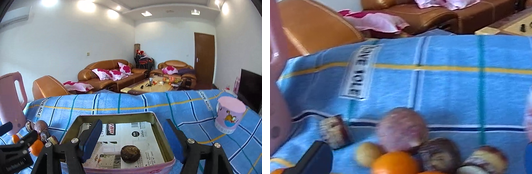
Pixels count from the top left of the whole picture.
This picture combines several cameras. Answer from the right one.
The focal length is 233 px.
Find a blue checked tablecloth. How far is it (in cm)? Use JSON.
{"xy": [453, 83], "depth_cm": 27.9}
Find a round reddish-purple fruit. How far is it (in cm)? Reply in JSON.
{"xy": [401, 130], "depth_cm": 19.9}
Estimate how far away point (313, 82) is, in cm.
30.2
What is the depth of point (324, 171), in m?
0.09
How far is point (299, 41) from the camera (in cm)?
83.3
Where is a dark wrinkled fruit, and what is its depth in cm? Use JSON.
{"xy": [439, 154], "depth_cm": 18.8}
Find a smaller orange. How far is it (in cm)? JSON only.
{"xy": [394, 170], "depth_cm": 17.0}
